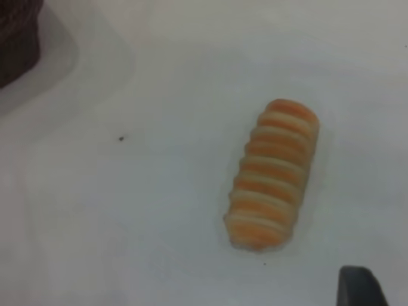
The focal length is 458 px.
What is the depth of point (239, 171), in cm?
41.3
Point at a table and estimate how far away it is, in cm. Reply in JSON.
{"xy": [151, 264], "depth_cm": 41.1}
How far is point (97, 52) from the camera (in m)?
0.498
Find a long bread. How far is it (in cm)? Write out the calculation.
Position in the image: (272, 185)
Edges: (238, 167), (306, 184)
Size in the image = sqrt((306 - 238)^2 + (184 - 167)^2) = 70 px
Physical size ≈ 6.3 cm
Distance from the camera = focal length * physical size / size in the image = 458 * 6.3 / 70 = 41.2 cm
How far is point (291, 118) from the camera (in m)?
0.417
